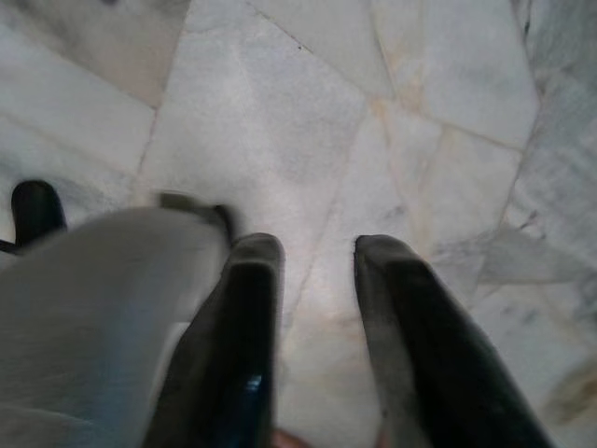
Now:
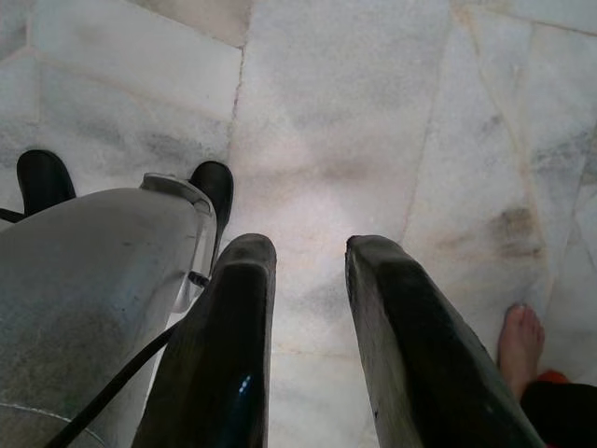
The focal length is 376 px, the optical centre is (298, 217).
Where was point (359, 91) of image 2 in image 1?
[267, 164]
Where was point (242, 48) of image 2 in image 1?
[156, 108]
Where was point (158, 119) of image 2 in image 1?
[62, 163]
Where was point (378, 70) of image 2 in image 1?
[287, 148]
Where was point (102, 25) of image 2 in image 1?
[18, 67]
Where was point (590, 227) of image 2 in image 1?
[484, 324]
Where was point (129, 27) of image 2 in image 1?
[45, 73]
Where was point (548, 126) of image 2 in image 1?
[451, 223]
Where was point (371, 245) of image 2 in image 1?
on the gripper
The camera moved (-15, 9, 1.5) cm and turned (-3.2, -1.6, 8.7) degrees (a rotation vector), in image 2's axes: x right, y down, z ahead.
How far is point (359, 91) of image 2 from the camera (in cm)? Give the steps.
Match in image 1: (267, 164)
Lens distortion: small
With the camera's turn undone = (267, 164) rotated by (3.2, 1.6, -8.7) degrees = (268, 147)
Disparity in x = 268 − 359 = -91 px
Pixels from centre = 268 − 298 = -30 px
Depth = (focal length × move right − pixels from centre × move ahead) ÷ disparity = (376 × (-15) − (-30) × 1.5) ÷ (-91) = (-5640 − (-45)) ÷ (-91) = -5595 ÷ (-91) = 61.5 cm
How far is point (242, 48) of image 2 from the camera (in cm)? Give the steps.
Match in image 1: (156, 108)
Lens distortion: small
With the camera's turn undone = (156, 108) rotated by (3.2, 1.6, -8.7) degrees = (149, 108)
Disparity in x = 149 − 242 = -93 px
Pixels from centre = 149 − 298 = -149 px
Depth = (focal length × move right − pixels from centre × move ahead) ÷ disparity = (376 × (-15) − (-149) × 1.5) ÷ (-93) = (-5640 − (-223.5)) ÷ (-93) = -5416.5 ÷ (-93) = 58.2 cm
